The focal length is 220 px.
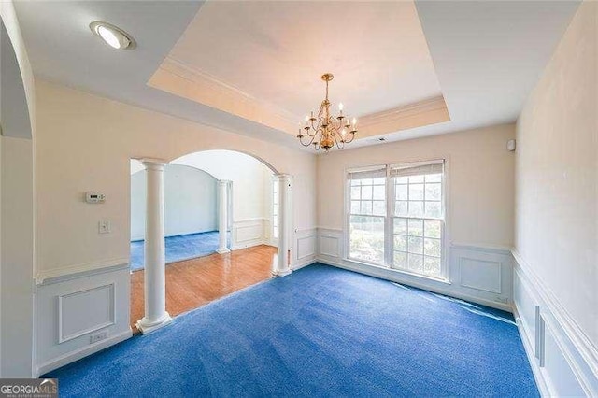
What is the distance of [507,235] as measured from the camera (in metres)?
3.02

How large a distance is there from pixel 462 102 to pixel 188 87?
2868 millimetres

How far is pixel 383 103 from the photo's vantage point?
305 cm

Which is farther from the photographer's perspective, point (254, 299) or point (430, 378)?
point (254, 299)

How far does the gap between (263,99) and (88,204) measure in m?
2.22

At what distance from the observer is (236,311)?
3.00 m

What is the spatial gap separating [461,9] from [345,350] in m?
2.77

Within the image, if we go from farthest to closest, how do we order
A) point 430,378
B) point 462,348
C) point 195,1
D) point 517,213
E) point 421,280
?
point 421,280 > point 517,213 > point 462,348 > point 430,378 > point 195,1

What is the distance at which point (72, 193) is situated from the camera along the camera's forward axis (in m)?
2.11

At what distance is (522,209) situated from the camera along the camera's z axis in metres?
2.48

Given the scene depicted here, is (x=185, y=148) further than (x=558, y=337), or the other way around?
(x=185, y=148)

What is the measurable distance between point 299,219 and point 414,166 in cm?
237

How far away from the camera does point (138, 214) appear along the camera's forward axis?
7.89 meters

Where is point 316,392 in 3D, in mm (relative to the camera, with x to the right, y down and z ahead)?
(137, 1541, 1785)

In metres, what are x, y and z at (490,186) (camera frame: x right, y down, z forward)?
(2.67, -0.18, 3.13)

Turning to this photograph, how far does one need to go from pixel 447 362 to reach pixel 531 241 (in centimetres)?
139

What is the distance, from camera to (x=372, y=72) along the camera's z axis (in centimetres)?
229

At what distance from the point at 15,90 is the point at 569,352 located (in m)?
3.57

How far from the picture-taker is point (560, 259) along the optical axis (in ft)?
4.79

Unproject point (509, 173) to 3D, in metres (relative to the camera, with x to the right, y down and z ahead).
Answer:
(2.81, -0.34, 2.99)

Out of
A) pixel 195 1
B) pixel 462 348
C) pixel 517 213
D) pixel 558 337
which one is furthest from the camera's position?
pixel 517 213

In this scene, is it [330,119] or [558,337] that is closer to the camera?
[558,337]

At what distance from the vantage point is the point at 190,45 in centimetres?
189
